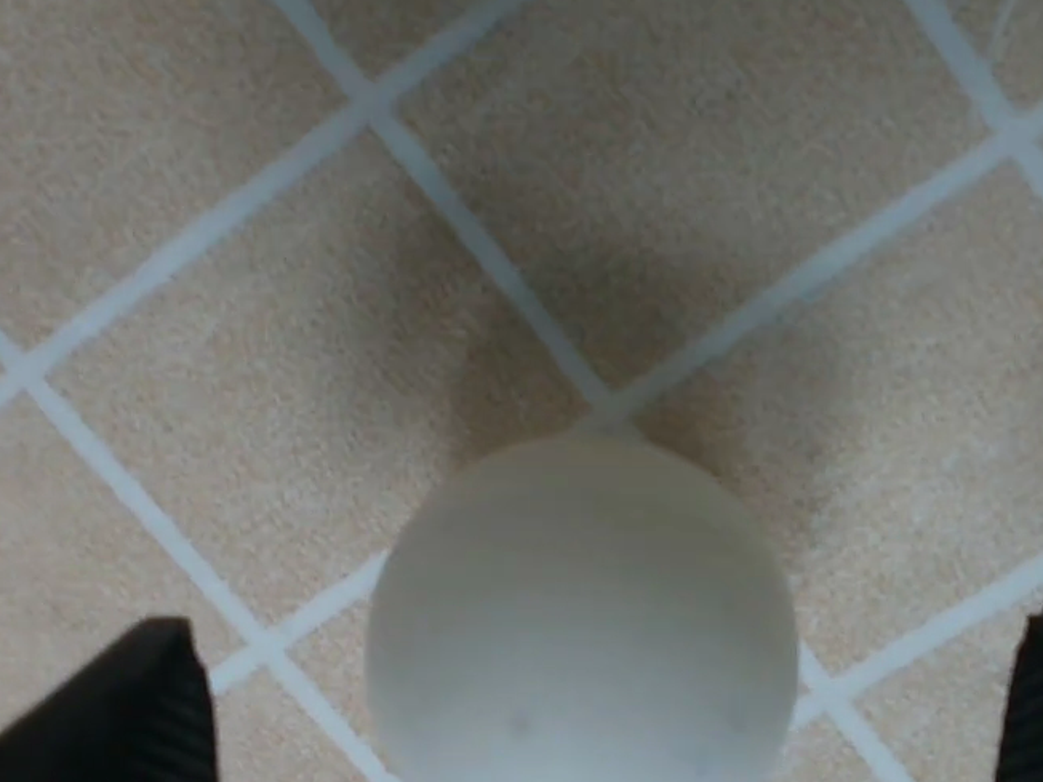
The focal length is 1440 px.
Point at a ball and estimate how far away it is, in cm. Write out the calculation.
Position in the image: (578, 605)
Edges: (367, 658), (797, 658)
Size in pixels = 797 - 367 = 430 px
Physical size ~ 3.7 cm
Depth = focal length * physical size / size in pixels = 1440 * 3.7 / 430 = 12.4 cm
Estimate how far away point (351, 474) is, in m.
0.152
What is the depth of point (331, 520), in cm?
15.4
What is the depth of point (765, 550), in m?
0.127
